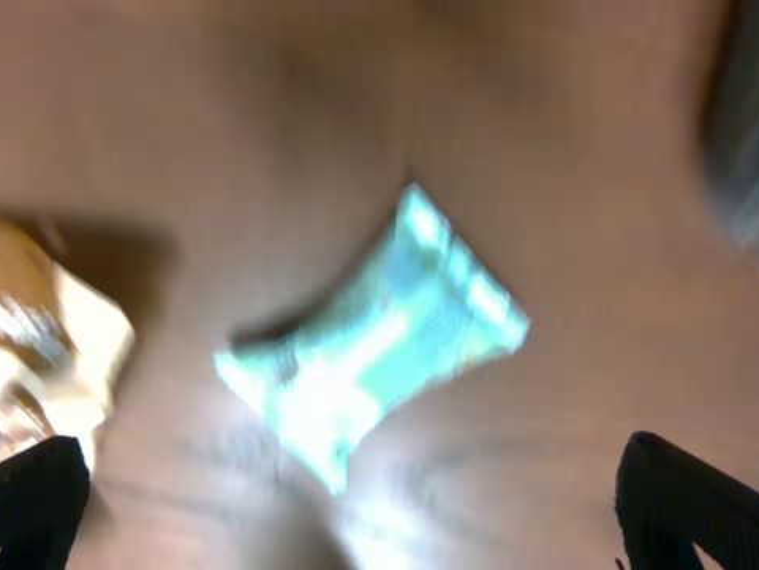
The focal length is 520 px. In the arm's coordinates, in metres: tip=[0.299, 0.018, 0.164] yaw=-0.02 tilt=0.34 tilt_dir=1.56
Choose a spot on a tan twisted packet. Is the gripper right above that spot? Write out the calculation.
Tan twisted packet: at (10, 338)
Where the gripper would land: (326, 318)
Gap right in the image ≈ -0.162 m
Gap up in the image ≈ -0.014 m
Image right, in the arm's axes = (cos(yaw), sin(yaw)) = (cos(-0.02), sin(-0.02)) = (1.000, -0.020)
Image up, in the arm's axes = (-sin(yaw), cos(yaw)) = (0.020, 1.000)
Move = gap right × image right + gap up × image up = -0.162 × (1.000, -0.020) + (-0.014) × (0.020, 1.000) = (-0.162, -0.011) m
Target = tip + move = (0.299, 0.018) + (-0.162, -0.011) = (0.137, 0.007) m
Length of the move = √((-0.162)² + (-0.011)²) = 0.162 m
Lined up (within 0.02 m)? 0.162 ≥ 0.02, so no
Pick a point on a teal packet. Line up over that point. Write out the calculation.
Teal packet: at (424, 317)
Where the gripper would land: (326, 318)
Gap right in the image ≈ 0.045 m
Gap up in the image ≈ 0.003 m
Image right, in the arm's axes = (cos(yaw), sin(yaw)) = (cos(-0.02), sin(-0.02)) = (1.000, -0.020)
Image up, in the arm's axes = (-sin(yaw), cos(yaw)) = (0.020, 1.000)
Move = gap right × image right + gap up × image up = 0.045 × (1.000, -0.020) + 0.003 × (0.020, 1.000) = (0.045, 0.002) m
Target = tip + move = (0.299, 0.018) + (0.045, 0.002) = (0.344, 0.020) m
Length of the move = √(0.045² + 0.002²) = 0.045 m
Lined up to begin with (within 0.02 m)? 0.045 ≥ 0.02, so no
